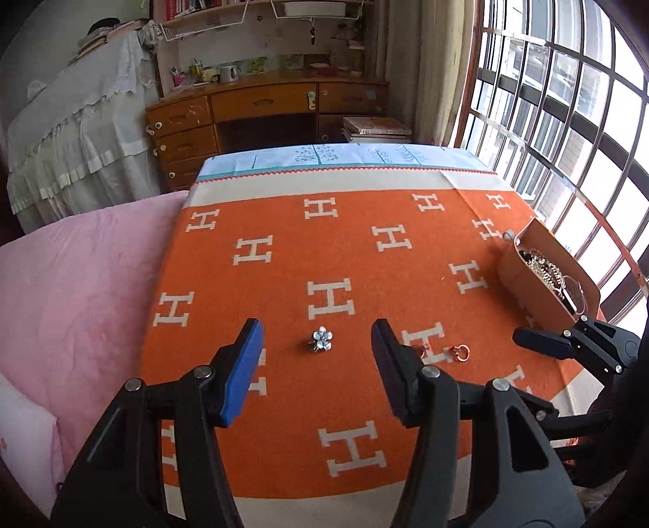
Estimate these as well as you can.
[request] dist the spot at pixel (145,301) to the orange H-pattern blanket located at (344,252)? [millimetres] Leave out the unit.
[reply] 381
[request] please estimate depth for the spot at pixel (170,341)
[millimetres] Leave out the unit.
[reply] 207
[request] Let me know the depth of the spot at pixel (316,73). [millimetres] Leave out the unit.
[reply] 1087
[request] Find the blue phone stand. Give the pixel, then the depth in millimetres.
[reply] Not in frame.
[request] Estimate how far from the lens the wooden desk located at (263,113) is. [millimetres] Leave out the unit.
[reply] 1007
